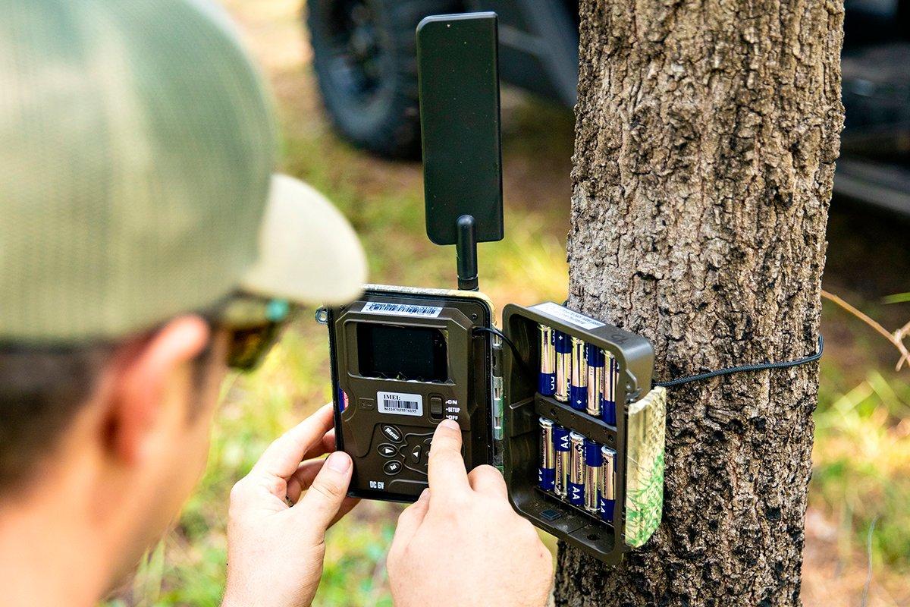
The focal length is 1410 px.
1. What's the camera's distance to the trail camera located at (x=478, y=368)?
96.0 centimeters
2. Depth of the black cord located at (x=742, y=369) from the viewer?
91.0 centimeters
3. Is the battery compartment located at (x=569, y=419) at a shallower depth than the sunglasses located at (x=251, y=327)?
No
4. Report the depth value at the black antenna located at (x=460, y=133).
93.5 centimeters
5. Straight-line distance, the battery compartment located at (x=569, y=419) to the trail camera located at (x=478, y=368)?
7.4 centimeters
